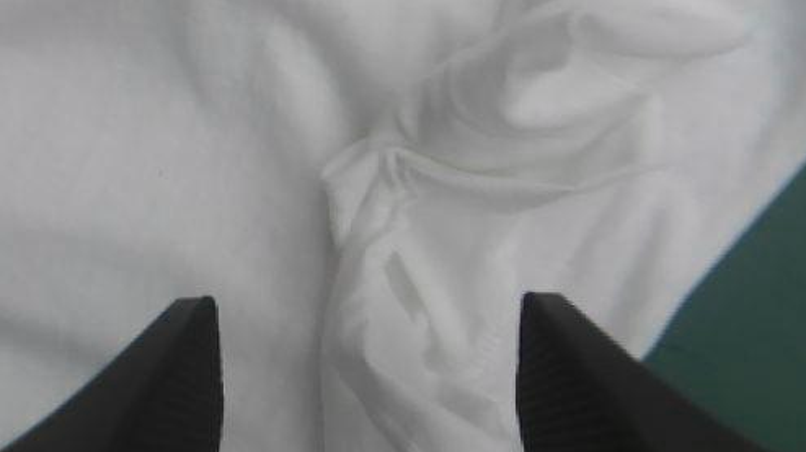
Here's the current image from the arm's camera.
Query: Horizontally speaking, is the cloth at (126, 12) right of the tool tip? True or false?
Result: false
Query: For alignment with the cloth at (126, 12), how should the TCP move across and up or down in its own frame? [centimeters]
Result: left by 6.1 and up by 3.0
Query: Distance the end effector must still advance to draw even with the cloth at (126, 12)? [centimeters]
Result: 10.9
